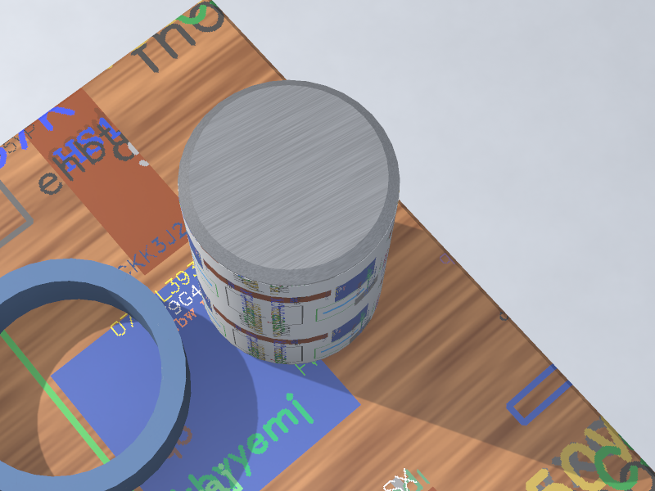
> Could you estimate how far the can at pixel (289, 218) is from the camera?
428mm
> If I'm looking through this camera, how far away is the surface at (428, 302)?
535mm
> What's the distance to the surface at (305, 161) from the camera position?
435mm
